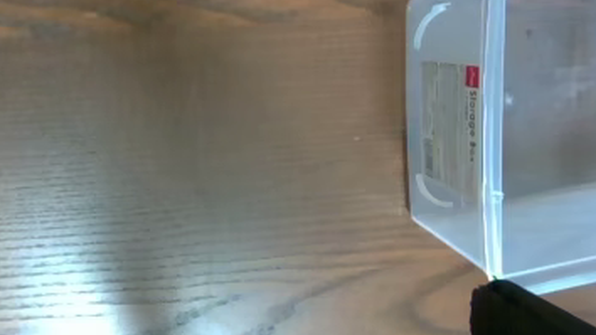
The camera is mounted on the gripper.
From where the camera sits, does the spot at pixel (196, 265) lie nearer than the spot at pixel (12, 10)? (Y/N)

N.

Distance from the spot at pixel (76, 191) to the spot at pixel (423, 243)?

255mm.

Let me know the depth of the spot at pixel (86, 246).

333mm.

